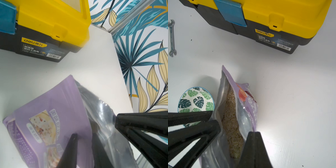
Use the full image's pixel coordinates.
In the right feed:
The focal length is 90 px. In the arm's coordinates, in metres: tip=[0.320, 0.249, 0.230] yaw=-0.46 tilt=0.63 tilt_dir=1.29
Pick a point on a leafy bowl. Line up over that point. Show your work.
Leafy bowl: pixel (194, 100)
Where the gripper would land: (263, 110)
Offset right in the picture ≈ -0.237 m
Offset up in the picture ≈ 0.028 m
Picture right, in the arm's axes = (cos(yaw), sin(yaw)) = (cos(-0.46), sin(-0.46)) = (0.896, -0.444)
Picture up, in the arm's axes = (-sin(yaw), cos(yaw)) = (0.444, 0.896)
Move = offset right * picture right + offset up * picture up = -0.237 * (0.896, -0.444) + 0.028 * (0.444, 0.896) = (-0.200, 0.130) m
Target = tip + move = (0.320, 0.249) + (-0.200, 0.130) = (0.120, 0.379) m
Distance to move = sqrt((-0.200)^2 + 0.130^2) = 0.239 m
Lined up already (within 0.02 m)? 0.239 >= 0.02, so no
